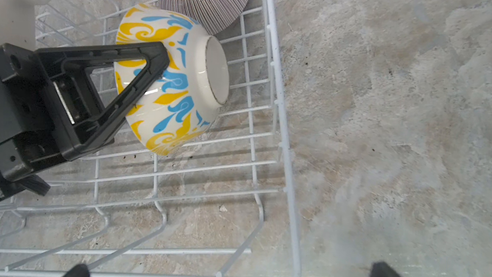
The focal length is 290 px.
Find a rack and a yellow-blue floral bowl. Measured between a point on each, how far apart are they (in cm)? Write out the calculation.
Rack: pixel (216, 192), depth ≈ 30.7 cm
Yellow-blue floral bowl: pixel (176, 111), depth ≈ 21.2 cm
Offset in the image plane ≈ 8.3 cm
Depth offset = 30.7 - 21.2 = 9.5 cm
Total distance = √(offset in the image plane² + depth offset²) = √(8.3² + 9.5²) = 12.6 cm
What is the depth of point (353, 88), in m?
0.283
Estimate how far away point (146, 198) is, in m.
0.329
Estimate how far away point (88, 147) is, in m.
0.189
